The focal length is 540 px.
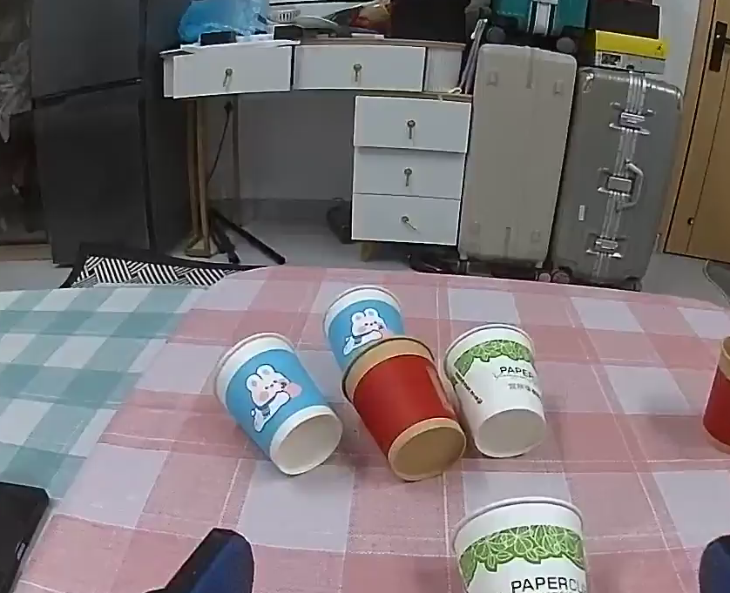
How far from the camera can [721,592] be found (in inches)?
2.92

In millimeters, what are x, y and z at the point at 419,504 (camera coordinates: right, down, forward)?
(33, 137, 335)

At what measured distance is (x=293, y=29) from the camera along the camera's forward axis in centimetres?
153.8

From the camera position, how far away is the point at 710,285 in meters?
1.874

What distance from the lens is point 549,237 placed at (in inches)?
66.04

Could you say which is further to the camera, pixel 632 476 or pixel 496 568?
pixel 632 476

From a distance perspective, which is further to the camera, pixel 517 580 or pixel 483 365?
pixel 483 365

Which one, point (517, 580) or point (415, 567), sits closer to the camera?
point (517, 580)

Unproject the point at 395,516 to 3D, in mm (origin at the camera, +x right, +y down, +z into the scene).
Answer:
(17, 141, 326)

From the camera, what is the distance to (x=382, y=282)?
64.5 cm

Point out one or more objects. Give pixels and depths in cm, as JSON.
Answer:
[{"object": "red cup", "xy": [407, 413], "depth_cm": 34.3}]

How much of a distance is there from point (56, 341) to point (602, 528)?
2.439 feet

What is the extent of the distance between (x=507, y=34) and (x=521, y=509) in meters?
1.580

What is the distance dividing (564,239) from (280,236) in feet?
3.544

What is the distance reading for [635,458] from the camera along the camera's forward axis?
1.198ft

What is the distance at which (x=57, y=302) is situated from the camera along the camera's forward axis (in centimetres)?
82.1

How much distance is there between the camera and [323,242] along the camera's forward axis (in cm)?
205.7

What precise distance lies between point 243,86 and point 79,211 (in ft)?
2.588
